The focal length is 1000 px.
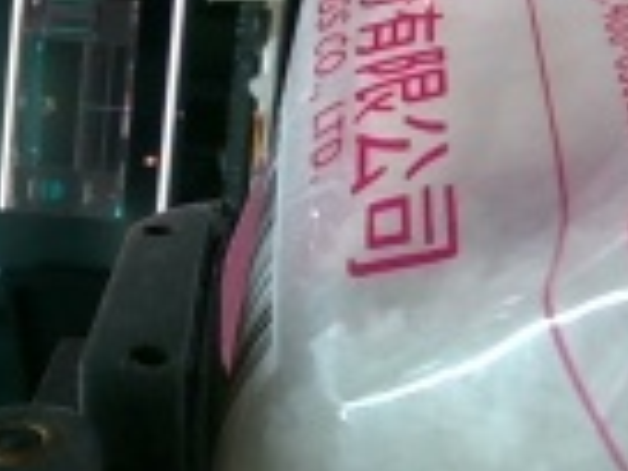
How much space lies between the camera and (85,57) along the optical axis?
1.606 metres

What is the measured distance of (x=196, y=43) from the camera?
5.282 feet

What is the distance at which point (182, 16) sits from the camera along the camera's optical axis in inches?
63.11

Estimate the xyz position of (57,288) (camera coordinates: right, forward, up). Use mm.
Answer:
(-425, 1646, -89)

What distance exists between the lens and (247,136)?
56.72 inches

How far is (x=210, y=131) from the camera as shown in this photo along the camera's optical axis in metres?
1.621

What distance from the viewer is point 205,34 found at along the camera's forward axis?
63.34 inches

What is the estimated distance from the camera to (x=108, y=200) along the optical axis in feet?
5.320

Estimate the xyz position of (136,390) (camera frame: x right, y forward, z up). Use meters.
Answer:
(-0.015, 0.084, -0.013)

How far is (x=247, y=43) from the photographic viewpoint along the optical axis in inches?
57.39

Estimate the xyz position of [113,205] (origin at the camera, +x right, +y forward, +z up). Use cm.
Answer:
(-32.6, 162.3, 4.8)

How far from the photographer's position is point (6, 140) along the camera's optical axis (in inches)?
63.26
